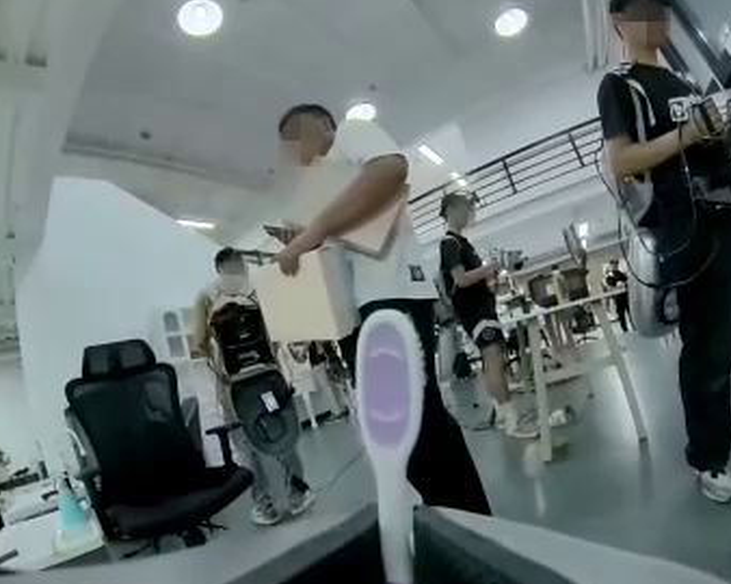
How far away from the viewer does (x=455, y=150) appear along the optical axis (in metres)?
6.14

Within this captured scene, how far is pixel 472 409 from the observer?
269.3cm

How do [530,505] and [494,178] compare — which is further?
[494,178]

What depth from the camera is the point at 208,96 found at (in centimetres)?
511.3

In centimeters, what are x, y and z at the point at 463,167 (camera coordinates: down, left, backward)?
(-245.0, -184.8, -605.7)

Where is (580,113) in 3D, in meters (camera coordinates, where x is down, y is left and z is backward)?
(-3.213, -3.552, -4.665)

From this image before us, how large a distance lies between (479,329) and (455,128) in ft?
18.08

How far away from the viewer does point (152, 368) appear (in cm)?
145.3

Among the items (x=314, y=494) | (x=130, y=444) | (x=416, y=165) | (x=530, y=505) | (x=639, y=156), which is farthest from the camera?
(x=416, y=165)

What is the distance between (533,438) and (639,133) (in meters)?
1.64

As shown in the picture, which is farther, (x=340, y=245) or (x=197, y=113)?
(x=197, y=113)

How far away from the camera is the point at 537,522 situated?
87.9 cm

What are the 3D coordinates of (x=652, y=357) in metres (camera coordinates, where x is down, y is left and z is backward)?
(0.525, -2.662, -2.318)

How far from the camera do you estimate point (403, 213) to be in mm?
974

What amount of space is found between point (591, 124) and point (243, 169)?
6.89 meters

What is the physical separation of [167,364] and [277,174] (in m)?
6.82

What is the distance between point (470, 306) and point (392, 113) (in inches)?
226.23

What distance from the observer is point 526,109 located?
523.4 centimetres

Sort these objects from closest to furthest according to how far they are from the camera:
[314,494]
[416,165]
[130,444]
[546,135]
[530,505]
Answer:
[530,505]
[130,444]
[314,494]
[546,135]
[416,165]

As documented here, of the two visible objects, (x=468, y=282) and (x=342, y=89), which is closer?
(x=468, y=282)

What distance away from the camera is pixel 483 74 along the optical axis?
5.33m

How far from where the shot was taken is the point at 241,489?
101.9 centimetres

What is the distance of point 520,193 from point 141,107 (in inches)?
257.09
